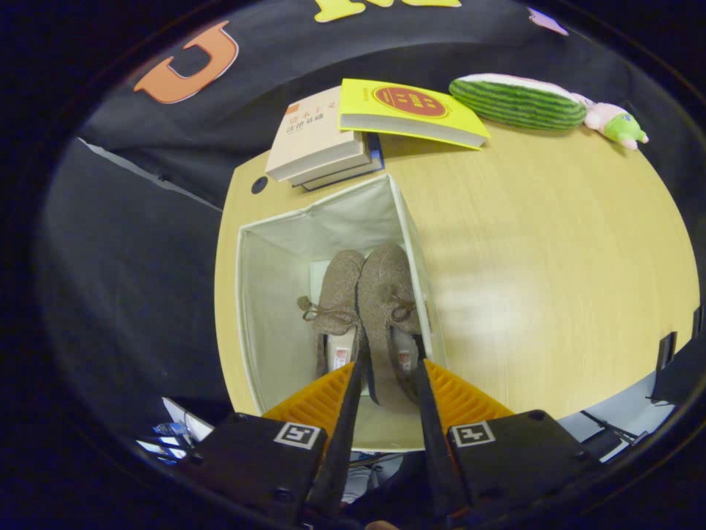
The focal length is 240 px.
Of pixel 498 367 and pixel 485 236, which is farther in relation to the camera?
pixel 485 236

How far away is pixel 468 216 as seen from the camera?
34.3 centimetres

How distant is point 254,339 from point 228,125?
69.8 cm

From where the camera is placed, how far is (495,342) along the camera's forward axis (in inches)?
10.85

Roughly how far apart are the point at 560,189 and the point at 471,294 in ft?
0.925

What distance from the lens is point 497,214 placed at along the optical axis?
0.323m

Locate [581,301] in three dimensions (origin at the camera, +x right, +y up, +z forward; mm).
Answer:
(330, -58, 230)

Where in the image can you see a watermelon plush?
(517,101)

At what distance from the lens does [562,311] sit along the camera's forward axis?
0.241 metres

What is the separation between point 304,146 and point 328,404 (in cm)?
41.4

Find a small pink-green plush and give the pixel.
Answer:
(616, 124)

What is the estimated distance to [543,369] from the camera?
0.231 metres

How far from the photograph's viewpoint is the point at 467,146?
1.186 feet

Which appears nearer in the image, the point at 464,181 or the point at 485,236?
the point at 485,236

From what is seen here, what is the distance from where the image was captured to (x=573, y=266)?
0.817 ft

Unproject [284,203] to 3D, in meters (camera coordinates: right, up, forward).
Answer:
(-0.157, 0.157, 0.512)

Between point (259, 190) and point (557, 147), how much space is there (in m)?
0.715

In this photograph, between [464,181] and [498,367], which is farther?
[464,181]

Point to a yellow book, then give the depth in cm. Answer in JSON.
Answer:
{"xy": [409, 110], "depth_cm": 31.3}

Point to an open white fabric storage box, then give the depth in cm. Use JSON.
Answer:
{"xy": [272, 308], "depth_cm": 29.7}

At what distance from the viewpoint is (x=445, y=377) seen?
0.370 feet
